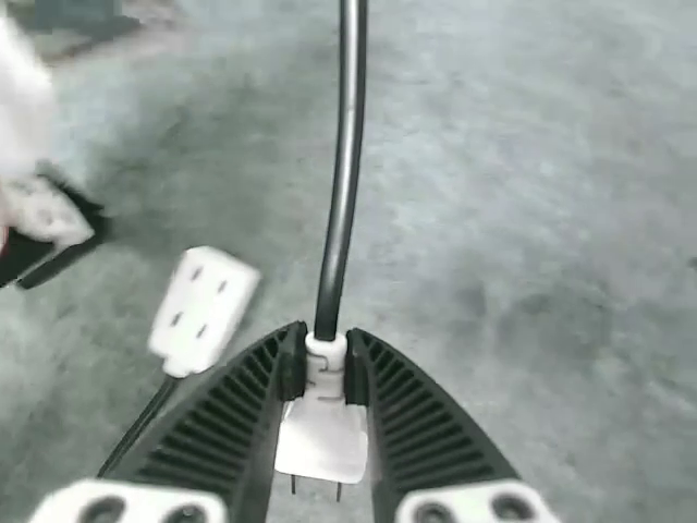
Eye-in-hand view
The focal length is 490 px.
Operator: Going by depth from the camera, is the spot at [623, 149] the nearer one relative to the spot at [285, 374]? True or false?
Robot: false
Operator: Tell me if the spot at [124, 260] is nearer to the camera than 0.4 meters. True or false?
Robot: true
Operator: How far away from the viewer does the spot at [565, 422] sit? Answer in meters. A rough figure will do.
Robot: ~0.22 meters
